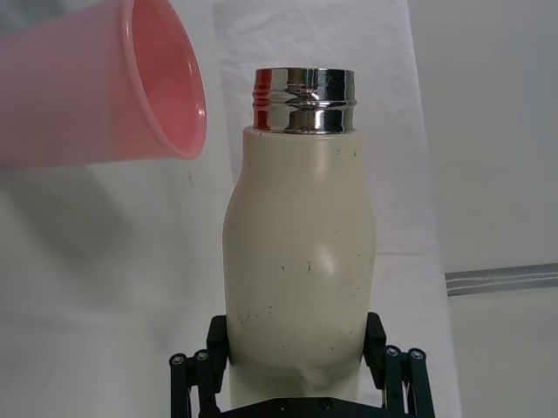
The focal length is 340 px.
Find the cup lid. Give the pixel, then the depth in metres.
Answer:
(105, 97), 0.117 metres

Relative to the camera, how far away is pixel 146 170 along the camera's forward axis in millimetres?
284

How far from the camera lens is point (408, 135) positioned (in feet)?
1.797

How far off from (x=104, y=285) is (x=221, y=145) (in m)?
0.319

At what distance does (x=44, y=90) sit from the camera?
120 millimetres

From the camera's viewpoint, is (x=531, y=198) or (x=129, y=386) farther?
(x=531, y=198)

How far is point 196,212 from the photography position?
37.4 cm

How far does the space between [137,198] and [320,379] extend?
19.1 centimetres

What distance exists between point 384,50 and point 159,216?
46.0cm

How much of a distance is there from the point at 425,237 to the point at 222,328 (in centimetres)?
46.1

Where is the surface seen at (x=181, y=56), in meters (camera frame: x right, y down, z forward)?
(-0.049, -0.077, 0.165)

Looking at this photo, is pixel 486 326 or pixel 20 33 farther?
pixel 486 326

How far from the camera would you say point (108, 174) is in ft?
0.760

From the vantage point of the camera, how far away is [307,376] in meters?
0.147

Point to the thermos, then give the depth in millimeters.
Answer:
(301,261), 130 millimeters

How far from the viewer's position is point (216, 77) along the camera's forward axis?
517 mm

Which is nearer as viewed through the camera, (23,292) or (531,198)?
(23,292)

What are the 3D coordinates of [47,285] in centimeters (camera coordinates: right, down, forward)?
(-11.7, 3.5, 17.0)

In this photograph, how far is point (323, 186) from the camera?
0.126 metres
